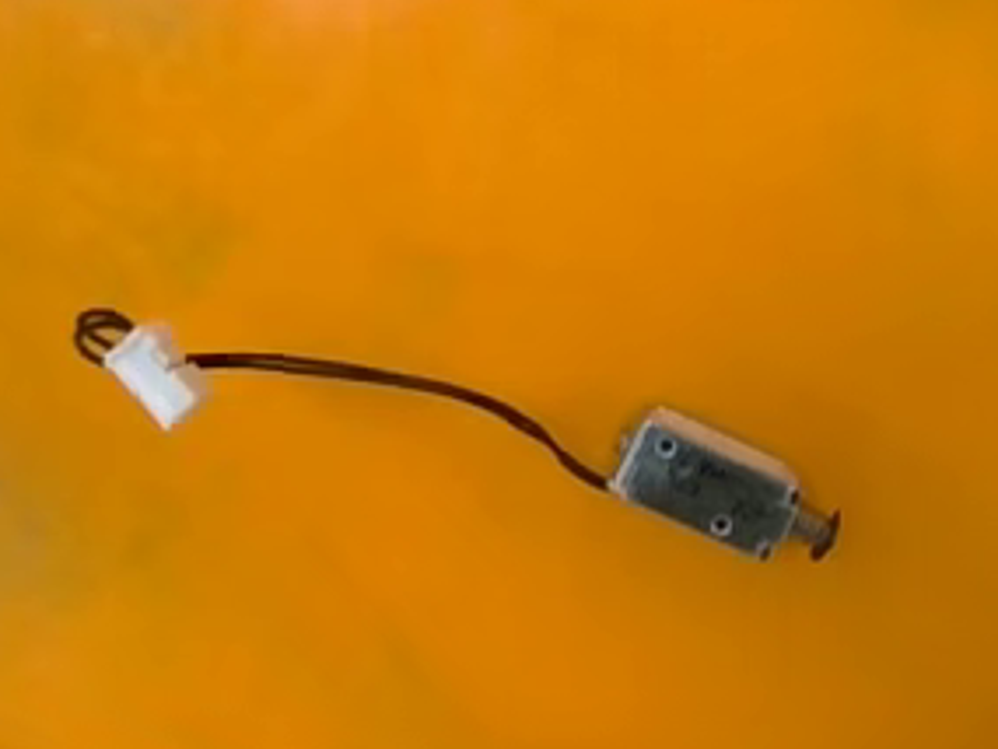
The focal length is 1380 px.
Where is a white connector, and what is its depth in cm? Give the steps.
Pixel: (152, 369)
Edges: (125, 338), (195, 412)
Apparent size = √((195 − 125)² + (412 − 338)²) = 102 px
Actual size ≈ 1.2 cm
Distance = focal length × actual size / apparent size = 1380 × 1.2 / 102 = 16.2 cm
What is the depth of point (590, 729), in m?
0.182
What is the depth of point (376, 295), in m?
0.166
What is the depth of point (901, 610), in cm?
17.9
